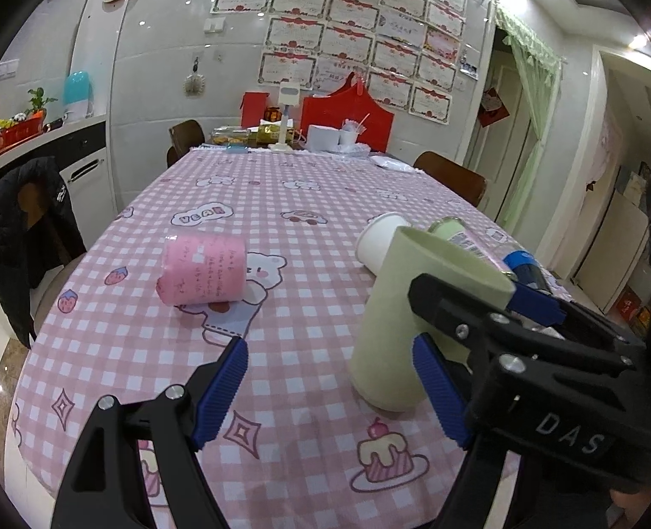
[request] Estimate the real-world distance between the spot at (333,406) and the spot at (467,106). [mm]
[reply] 1747 millimetres
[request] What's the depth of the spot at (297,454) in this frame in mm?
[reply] 126 millimetres
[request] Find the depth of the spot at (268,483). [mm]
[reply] 106 millimetres
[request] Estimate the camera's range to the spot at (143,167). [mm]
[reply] 1083 millimetres
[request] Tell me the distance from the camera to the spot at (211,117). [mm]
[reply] 1047 millimetres
